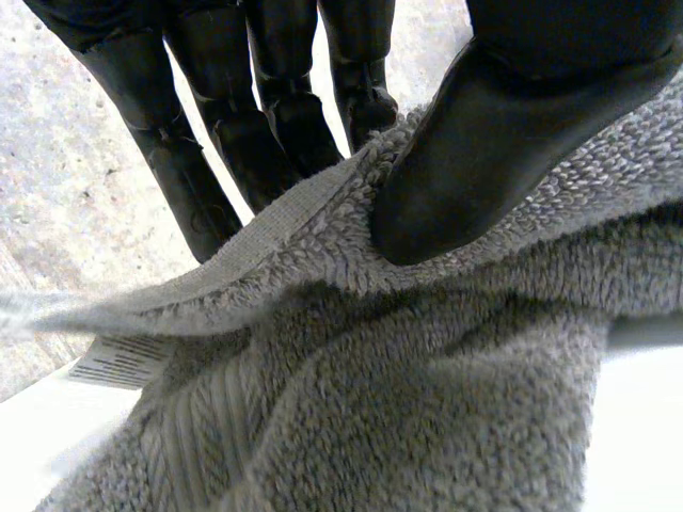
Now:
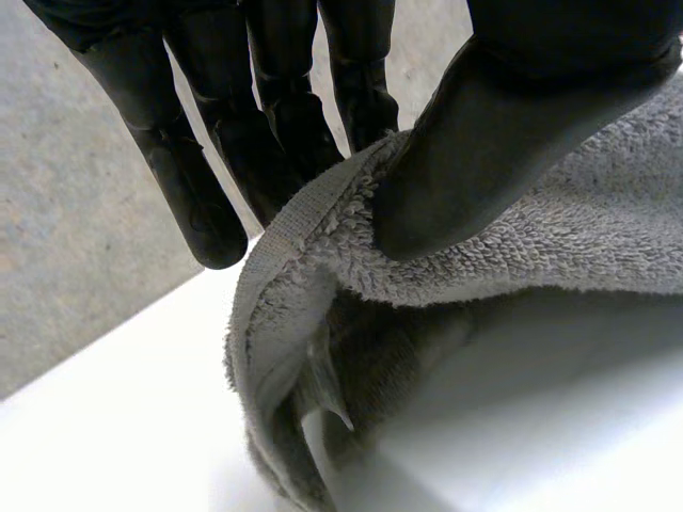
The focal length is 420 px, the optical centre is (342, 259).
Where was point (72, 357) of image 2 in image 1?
out of view
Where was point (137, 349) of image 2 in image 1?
out of view
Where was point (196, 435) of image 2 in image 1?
out of view
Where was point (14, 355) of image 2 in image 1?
out of view
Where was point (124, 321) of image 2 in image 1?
out of view
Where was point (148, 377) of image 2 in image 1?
out of view
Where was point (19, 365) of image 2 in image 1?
out of view
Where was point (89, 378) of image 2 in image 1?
out of view
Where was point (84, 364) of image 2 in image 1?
out of view
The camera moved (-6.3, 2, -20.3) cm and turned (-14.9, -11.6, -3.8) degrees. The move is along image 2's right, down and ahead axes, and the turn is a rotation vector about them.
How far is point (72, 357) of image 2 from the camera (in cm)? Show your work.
Match in image 1: out of view, so can't triangulate
Depth by eye ≈ 55.0 cm
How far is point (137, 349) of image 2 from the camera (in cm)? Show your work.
Match in image 1: out of view, so can't triangulate
Depth by eye ≈ 50.4 cm
